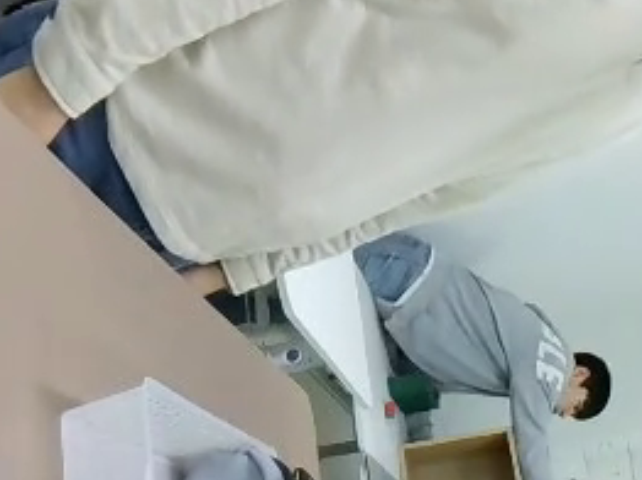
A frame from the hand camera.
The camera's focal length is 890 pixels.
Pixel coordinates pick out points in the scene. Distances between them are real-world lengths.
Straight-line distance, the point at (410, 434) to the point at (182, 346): 182.7 centimetres.
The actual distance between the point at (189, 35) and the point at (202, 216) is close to 20.0 centimetres.
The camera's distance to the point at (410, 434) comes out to 257.3 centimetres.
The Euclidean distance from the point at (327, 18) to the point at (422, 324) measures 176.5 centimetres.
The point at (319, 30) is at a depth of 74.8 centimetres.
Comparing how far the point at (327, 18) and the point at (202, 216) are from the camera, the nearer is the point at (327, 18).
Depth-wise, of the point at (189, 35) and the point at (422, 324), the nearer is the point at (189, 35).
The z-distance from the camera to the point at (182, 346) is 85.4 centimetres.
